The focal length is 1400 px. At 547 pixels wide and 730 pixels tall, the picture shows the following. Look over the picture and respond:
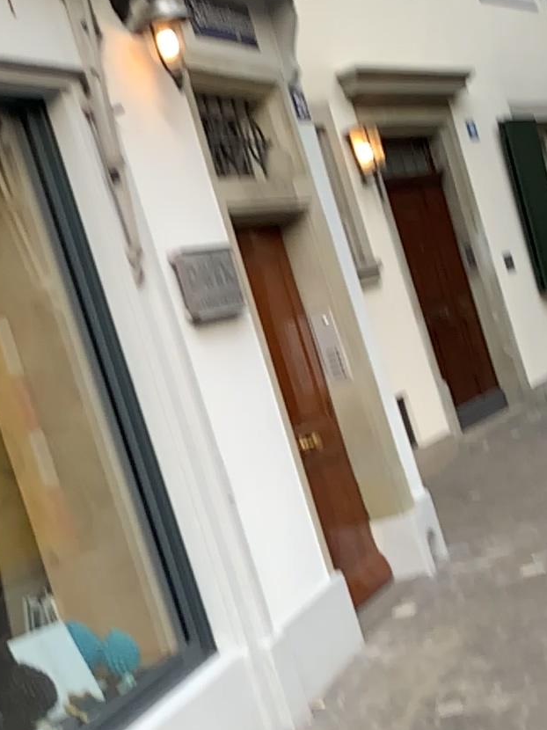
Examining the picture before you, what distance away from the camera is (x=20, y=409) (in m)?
4.90

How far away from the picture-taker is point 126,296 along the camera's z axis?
15.9 feet

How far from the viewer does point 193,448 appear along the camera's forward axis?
4904 millimetres

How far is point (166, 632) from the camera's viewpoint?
485 centimetres

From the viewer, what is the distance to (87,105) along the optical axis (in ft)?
15.8
